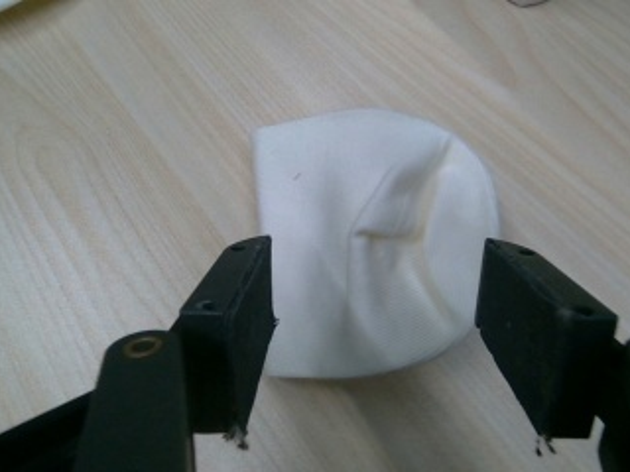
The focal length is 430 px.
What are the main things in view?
White fabric item, black gripper fingers, wood-grain surface
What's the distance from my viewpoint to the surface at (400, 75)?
17.7cm
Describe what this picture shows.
A white piece of fabric with a rounded end and some creases lies on a light wood-grain surface between two dark gripper fingers.
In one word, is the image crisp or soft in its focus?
Soft
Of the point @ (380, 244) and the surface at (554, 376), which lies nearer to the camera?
the surface at (554, 376)
